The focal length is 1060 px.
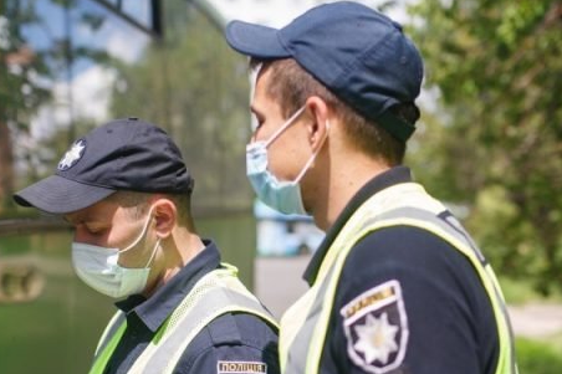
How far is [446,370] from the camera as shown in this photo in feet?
4.87

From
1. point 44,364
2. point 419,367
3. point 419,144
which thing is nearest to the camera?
point 419,367

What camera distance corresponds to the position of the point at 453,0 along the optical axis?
7.29 meters

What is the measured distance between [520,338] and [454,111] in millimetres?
6640

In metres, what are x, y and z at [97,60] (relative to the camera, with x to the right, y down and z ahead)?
(-0.76, -0.52, 4.46)

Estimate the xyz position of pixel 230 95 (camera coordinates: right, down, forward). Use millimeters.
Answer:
(-390, -713, 8338)

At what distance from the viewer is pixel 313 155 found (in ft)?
5.92

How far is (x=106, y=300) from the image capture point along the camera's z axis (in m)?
4.26

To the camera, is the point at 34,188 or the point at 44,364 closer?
the point at 34,188

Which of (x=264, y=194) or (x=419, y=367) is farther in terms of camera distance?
(x=264, y=194)

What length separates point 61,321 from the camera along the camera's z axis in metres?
3.70

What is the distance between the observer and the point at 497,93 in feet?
25.0

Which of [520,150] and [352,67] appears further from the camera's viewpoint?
[520,150]

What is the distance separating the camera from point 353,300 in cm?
154

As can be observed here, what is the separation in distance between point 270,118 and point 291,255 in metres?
27.6

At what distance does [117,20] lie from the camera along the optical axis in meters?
4.76

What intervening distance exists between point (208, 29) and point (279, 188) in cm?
592

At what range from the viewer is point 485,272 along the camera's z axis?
1.64m

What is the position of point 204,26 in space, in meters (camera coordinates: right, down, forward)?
(-0.53, -1.12, 7.53)

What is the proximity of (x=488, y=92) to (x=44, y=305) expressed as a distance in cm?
518

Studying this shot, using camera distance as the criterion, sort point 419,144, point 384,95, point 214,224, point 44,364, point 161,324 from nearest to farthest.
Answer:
point 384,95
point 161,324
point 44,364
point 214,224
point 419,144

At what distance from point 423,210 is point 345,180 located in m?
0.20

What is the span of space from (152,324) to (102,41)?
248cm
